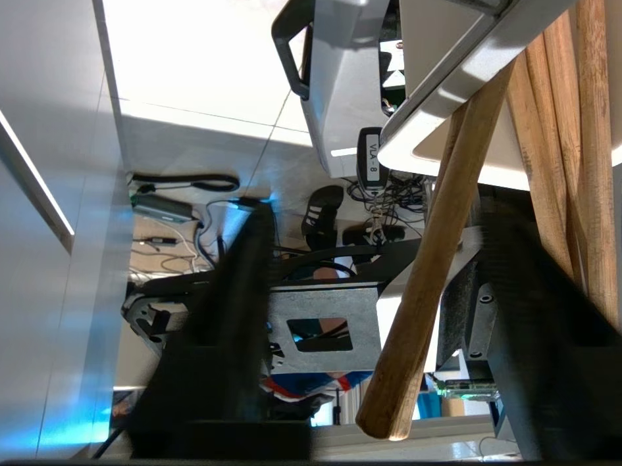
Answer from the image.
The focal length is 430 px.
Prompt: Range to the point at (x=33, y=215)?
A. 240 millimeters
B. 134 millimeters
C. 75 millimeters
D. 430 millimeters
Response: D

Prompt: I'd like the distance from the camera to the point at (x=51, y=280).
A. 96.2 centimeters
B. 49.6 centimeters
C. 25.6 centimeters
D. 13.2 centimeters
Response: B

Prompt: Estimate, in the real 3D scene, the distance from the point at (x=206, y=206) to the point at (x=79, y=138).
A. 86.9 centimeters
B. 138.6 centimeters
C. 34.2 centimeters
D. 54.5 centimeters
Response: D

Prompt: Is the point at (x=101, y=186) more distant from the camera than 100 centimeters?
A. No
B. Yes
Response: A

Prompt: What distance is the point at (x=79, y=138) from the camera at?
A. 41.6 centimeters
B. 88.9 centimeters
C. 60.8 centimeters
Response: C

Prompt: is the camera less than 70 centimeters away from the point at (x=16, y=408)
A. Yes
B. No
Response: A

